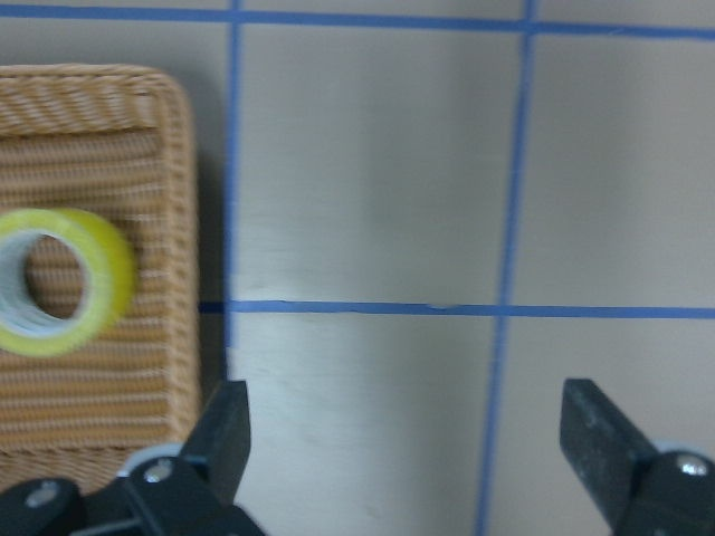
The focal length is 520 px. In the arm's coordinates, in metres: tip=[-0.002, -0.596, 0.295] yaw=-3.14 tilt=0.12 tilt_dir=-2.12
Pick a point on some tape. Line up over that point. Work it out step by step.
Tape: pixel (30, 332)
Spot straight below the gripper: (367, 275)
Offset right in the image ≈ -0.258 m
Offset up in the image ≈ -0.033 m
Image right, in the arm's axes = (cos(yaw), sin(yaw)) = (cos(-3.14), sin(-3.14)) = (-1.000, -0.002)
Image up, in the arm's axes = (-sin(yaw), cos(yaw)) = (0.002, -1.000)
Move = offset right × image right + offset up × image up = -0.258 × (-1.000, -0.002) + (-0.033) × (0.002, -1.000) = (0.258, 0.034) m
Goal = tip + move = (-0.002, -0.596) + (0.258, 0.034) = (0.256, -0.562) m
Distance to move = √(0.258² + 0.034²) = 0.260 m
Lined up before moving (within 0.02 m)? 0.260 ≥ 0.02, so no
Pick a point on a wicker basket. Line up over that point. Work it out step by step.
Wicker basket: pixel (97, 136)
Spot straight below the gripper: (367, 275)
Offset right in the image ≈ -0.211 m
Offset up in the image ≈ 0.117 m
Image right, in the arm's axes = (cos(yaw), sin(yaw)) = (cos(-3.14), sin(-3.14)) = (-1.000, -0.002)
Image up, in the arm's axes = (-sin(yaw), cos(yaw)) = (0.002, -1.000)
Move = offset right × image right + offset up × image up = -0.211 × (-1.000, -0.002) + 0.117 × (0.002, -1.000) = (0.211, -0.117) m
Goal = tip + move = (-0.002, -0.596) + (0.211, -0.117) = (0.209, -0.713) m
Distance to move = √(0.211² + (-0.117)²) = 0.241 m
Lined up before moving (within 0.02 m)? 0.241 ≥ 0.02, so no
